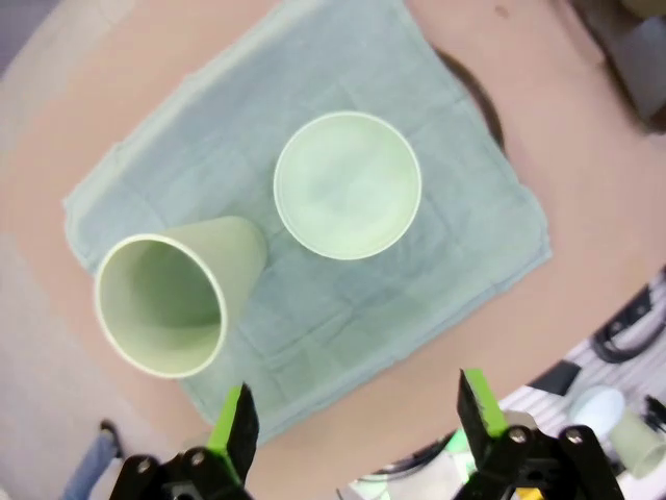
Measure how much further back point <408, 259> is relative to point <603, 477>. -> 283 mm.
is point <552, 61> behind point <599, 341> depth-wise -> No.
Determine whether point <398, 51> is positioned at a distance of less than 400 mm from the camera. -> Yes.
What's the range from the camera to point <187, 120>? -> 314 mm.
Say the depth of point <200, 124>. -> 318 mm.
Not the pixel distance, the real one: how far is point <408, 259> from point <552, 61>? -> 253 mm.
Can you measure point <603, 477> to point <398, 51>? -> 327 mm.
